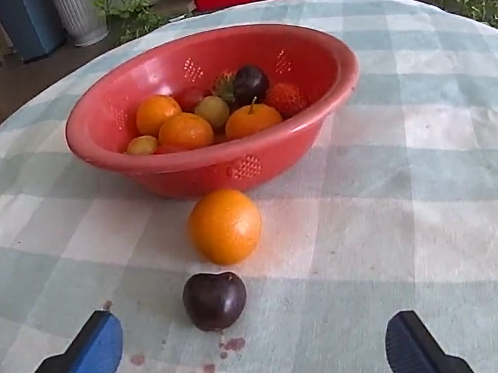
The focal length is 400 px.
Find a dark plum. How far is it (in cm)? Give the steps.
Position in the image: (214, 300)
Opposite edges: (183, 303), (246, 300)
Span in pixels = sqrt((246 - 183)**2 + (303 - 300)**2) = 63 px
Actual span ~ 2.9 cm
Distance = focal length * actual span / span in pixels = 400 * 2.9 / 63 = 18.4 cm
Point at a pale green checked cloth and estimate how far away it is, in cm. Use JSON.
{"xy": [480, 227], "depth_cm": 19.5}
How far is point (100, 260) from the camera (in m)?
0.23
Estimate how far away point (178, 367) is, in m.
0.18
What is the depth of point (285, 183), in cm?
24.8
